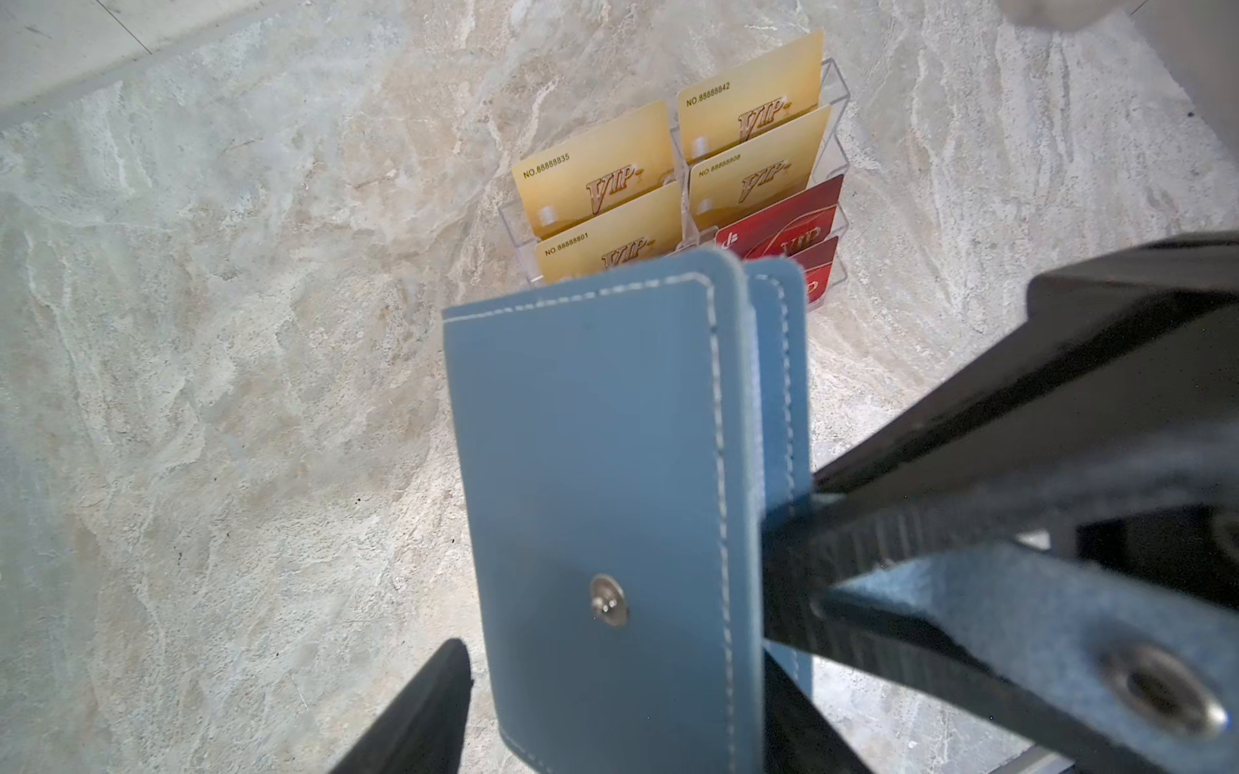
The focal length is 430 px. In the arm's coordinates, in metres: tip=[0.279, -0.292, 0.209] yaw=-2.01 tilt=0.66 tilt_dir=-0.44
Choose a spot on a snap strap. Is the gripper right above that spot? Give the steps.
Snap strap: pixel (610, 602)
Where the gripper would land: (593, 662)
Gap right in the picture: about 0.003 m
Gap up in the picture: about 0.016 m
Picture right, in the arm's axes = (cos(yaw), sin(yaw)) = (cos(-2.01), sin(-2.01)) = (-0.425, -0.905)
Picture up, in the arm's axes = (-sin(yaw), cos(yaw)) = (0.905, -0.425)
Move = gap right * picture right + gap up * picture up = 0.003 * (-0.425, -0.905) + 0.016 * (0.905, -0.425) = (0.013, -0.010) m
Target = tip + move = (0.279, -0.292) + (0.013, -0.010) = (0.292, -0.302) m
Distance to move = sqrt(0.013^2 + (-0.010)^2) = 0.016 m
Lined up (within 0.02 m)? 0.016 < 0.02, so yes
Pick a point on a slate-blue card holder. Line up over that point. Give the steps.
Slate-blue card holder: pixel (604, 436)
Where the gripper would land: (593, 662)
Gap right in the picture: about 0.001 m
Gap up in the picture: about 0.042 m
Picture right, in the arm's axes = (cos(yaw), sin(yaw)) = (cos(-2.01), sin(-2.01)) = (-0.425, -0.905)
Picture up, in the arm's axes = (-sin(yaw), cos(yaw)) = (0.905, -0.425)
Move = gap right * picture right + gap up * picture up = 0.001 * (-0.425, -0.905) + 0.042 * (0.905, -0.425) = (0.038, -0.019) m
Target = tip + move = (0.279, -0.292) + (0.038, -0.019) = (0.317, -0.311) m
Distance to move = sqrt(0.038^2 + (-0.019)^2) = 0.042 m
Already lined up (within 0.02 m)? 0.042 >= 0.02, so no
